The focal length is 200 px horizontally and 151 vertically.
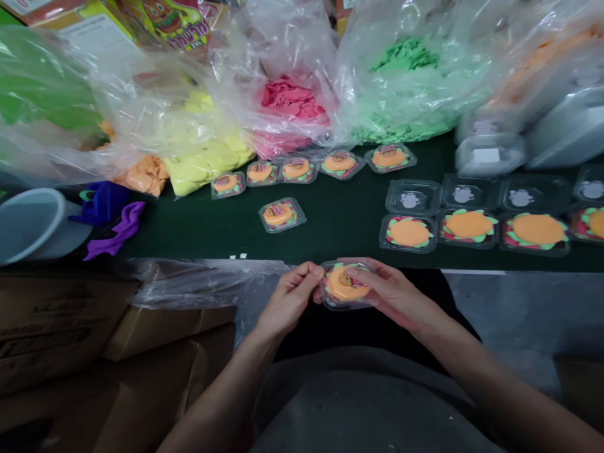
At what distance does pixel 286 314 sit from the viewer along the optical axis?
24.9cm

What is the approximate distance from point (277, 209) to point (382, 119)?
335 millimetres

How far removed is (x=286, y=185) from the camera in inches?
18.47

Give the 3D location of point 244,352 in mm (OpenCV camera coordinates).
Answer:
(-73, 214, 255)

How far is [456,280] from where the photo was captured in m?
0.921

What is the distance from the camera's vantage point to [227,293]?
0.726m

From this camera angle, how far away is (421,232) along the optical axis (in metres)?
0.317

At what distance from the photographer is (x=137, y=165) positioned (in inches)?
20.92

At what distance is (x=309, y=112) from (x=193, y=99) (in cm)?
36.4

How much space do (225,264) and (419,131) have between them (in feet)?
2.832

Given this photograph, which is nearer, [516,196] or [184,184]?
[516,196]

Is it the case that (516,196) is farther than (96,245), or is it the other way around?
(96,245)

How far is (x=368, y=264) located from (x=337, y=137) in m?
0.319

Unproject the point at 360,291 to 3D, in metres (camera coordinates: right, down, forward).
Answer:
(0.079, 0.115, 0.259)

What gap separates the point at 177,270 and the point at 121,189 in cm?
38.4

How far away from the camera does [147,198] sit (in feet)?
1.828

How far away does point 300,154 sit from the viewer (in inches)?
17.07

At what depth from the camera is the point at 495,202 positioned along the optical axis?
31.7cm

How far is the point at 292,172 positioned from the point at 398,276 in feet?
1.069

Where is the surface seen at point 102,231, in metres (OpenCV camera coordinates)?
(-0.501, 0.017, 0.516)
